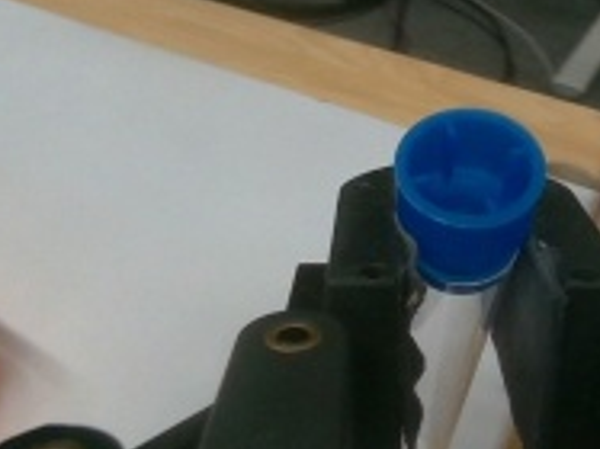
<question>Need depth of the surface at (104, 315) from the camera.</question>
<answer>0.33 m</answer>
<question>What distance separates the surface at (527, 75) from the camera?</question>
<answer>1.49 m</answer>
<question>distance camera the surface at (274, 194)</question>
<answer>0.38 m</answer>
<question>How far is the surface at (550, 36) from where the picture was taken?</question>
<answer>1.59 m</answer>
<question>Is the surface at (447, 59) located more distant from the camera compared to the surface at (194, 190)? Yes or no?</question>
<answer>yes</answer>
<question>Please tell me the depth of the surface at (258, 8) as seen from the camera.</question>
<answer>1.62 m</answer>
<question>Between the surface at (447, 59) and the surface at (527, 75), what's the distance?</question>
<answer>0.19 m</answer>
<question>Please give distance of the surface at (550, 36) from the surface at (194, 190).</question>
<answer>1.44 m</answer>
